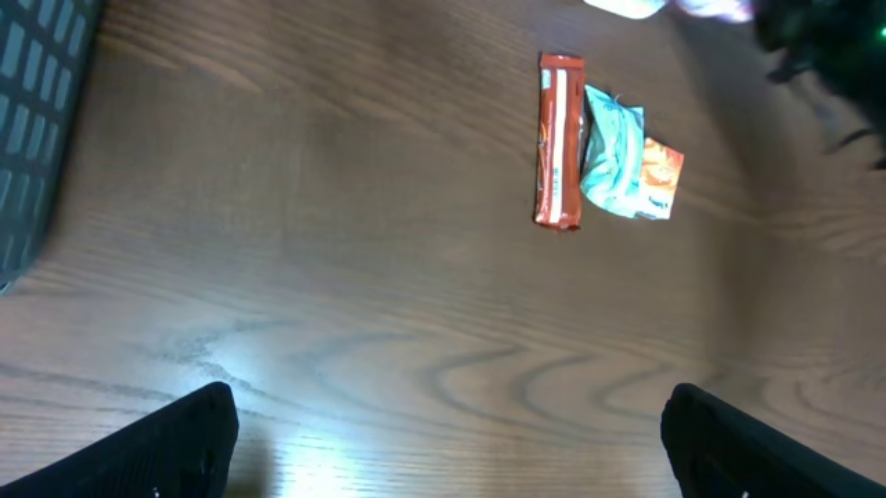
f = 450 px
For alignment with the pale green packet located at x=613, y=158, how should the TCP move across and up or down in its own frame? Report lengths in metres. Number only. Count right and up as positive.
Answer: (+0.167, -0.042)
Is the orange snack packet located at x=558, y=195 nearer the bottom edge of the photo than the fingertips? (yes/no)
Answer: no
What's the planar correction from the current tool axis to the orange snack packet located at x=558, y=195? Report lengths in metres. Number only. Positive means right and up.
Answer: (+0.111, -0.076)
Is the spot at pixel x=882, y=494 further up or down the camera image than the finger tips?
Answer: down
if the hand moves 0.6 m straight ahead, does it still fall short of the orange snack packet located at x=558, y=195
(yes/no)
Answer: no
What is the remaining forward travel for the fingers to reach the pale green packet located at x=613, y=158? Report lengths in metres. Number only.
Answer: 0.372
